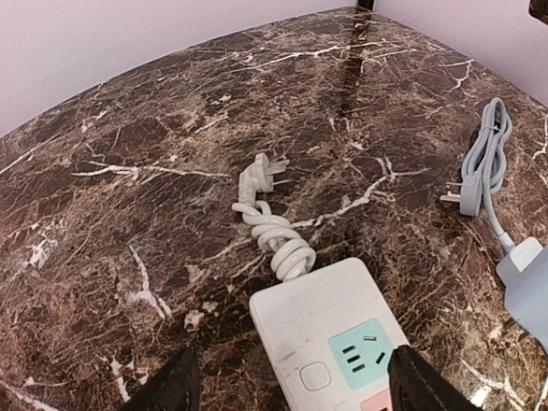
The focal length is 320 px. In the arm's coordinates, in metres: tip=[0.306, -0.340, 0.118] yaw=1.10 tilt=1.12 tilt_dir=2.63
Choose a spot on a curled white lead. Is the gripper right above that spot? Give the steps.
Curled white lead: pixel (271, 241)
Going straight down, the gripper lands at: (287, 389)
Error right in the image ≈ -0.011 m
Error up in the image ≈ 0.099 m
Image right, in the arm's axes = (cos(yaw), sin(yaw)) = (cos(1.10), sin(1.10)) = (0.454, 0.891)
Image up, in the arm's axes = (-sin(yaw), cos(yaw)) = (-0.891, 0.454)
Move = error right × image right + error up × image up = -0.011 × (0.454, 0.891) + 0.099 × (-0.891, 0.454) = (-0.093, 0.035) m
Target = tip + move = (0.306, -0.340) + (-0.093, 0.035) = (0.213, -0.305) m
Length of the move = √((-0.093)² + 0.035²) = 0.099 m
Lined up (within 0.02 m)? 0.099 ≥ 0.02, so no
